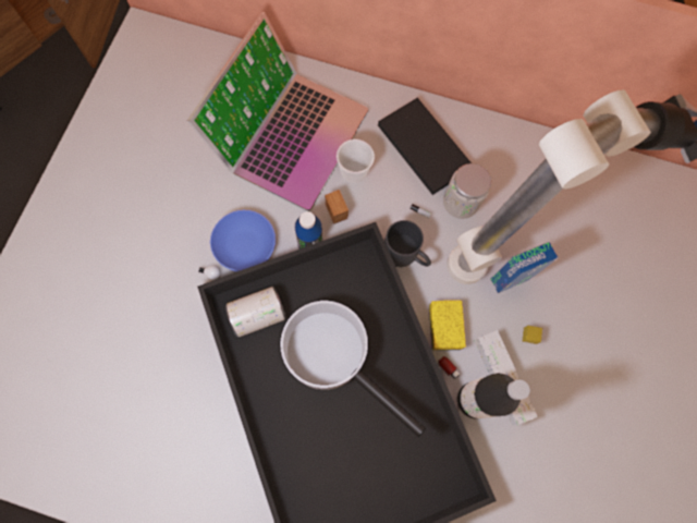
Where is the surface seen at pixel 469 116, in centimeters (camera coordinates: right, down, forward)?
(29.7, -35.6, 138.5)

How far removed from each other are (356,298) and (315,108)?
47.6 cm

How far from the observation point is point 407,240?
128.2cm

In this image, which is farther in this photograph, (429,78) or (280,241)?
(429,78)

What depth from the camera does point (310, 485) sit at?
1.128 m

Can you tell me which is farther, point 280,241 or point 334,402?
point 280,241

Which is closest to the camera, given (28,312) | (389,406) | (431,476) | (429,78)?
(389,406)

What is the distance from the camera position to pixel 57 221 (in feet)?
4.191

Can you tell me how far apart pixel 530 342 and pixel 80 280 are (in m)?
0.991

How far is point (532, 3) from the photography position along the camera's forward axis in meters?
1.065

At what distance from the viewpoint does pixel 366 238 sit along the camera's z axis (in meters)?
1.266

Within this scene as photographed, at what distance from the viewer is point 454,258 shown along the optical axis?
124.0 cm

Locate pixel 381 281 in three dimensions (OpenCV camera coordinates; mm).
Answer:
(74, 45, 1254)

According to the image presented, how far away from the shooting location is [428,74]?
1.352 meters

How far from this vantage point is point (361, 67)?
55.30 inches

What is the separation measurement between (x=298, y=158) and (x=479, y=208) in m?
0.438

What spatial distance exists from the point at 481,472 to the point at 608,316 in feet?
1.502
